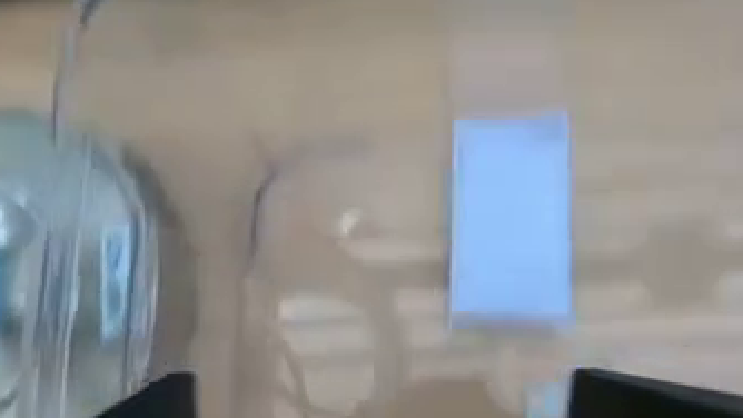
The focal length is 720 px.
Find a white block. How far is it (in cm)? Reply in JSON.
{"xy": [510, 219], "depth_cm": 21.1}
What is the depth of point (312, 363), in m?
0.23
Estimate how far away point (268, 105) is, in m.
0.25
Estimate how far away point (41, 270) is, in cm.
20.4
